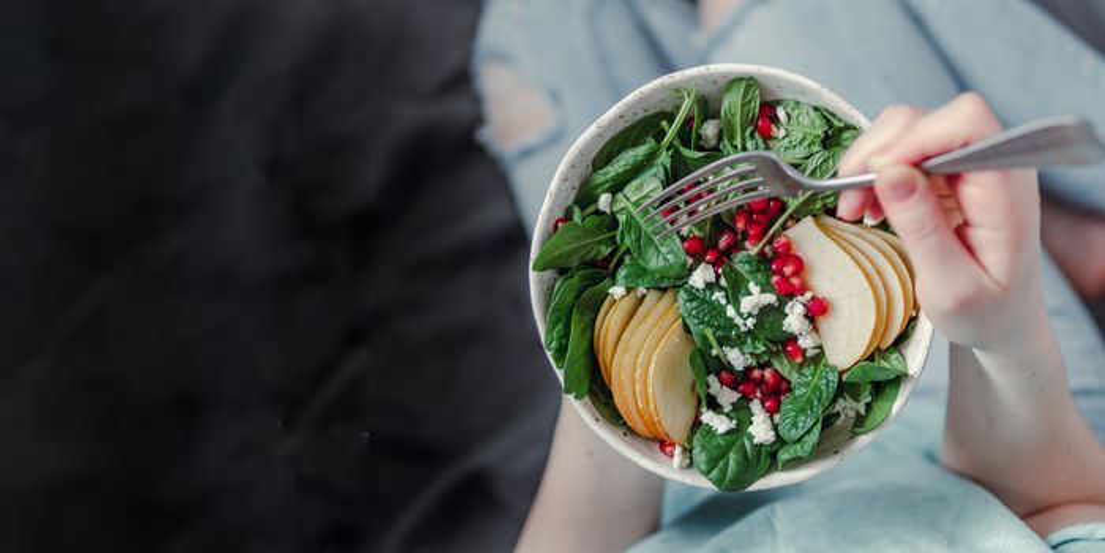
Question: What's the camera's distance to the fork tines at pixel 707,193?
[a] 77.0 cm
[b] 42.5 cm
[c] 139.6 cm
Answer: [a] 77.0 cm

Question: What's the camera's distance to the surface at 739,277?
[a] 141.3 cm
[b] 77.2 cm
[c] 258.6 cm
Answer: [b] 77.2 cm

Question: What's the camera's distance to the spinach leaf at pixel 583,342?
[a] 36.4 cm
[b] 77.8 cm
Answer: [b] 77.8 cm

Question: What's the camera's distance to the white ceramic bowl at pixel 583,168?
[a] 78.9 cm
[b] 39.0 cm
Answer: [a] 78.9 cm

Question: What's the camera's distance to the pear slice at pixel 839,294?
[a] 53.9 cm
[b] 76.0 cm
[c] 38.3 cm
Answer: [b] 76.0 cm

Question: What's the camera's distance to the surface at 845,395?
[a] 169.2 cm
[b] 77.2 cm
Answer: [b] 77.2 cm

